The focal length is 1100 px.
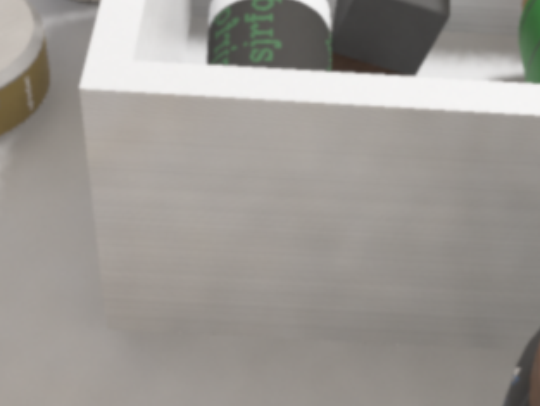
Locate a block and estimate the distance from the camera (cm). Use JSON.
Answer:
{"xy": [392, 2], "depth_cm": 42.1}

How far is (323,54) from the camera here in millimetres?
408

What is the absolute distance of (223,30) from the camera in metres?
0.409

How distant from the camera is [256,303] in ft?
1.315

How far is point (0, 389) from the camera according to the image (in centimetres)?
39.7

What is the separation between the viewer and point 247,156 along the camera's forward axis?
346 millimetres

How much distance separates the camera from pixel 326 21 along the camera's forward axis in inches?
16.62
